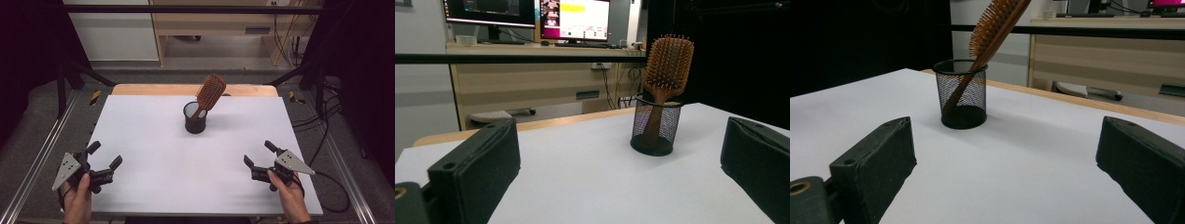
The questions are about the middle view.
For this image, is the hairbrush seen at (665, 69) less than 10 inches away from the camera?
No
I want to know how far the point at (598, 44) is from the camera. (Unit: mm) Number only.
1950
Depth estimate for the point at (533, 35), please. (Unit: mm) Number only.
1881
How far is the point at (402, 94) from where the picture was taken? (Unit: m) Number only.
1.122
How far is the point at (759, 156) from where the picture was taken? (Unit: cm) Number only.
7.2
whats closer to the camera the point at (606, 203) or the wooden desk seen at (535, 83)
point at (606, 203)
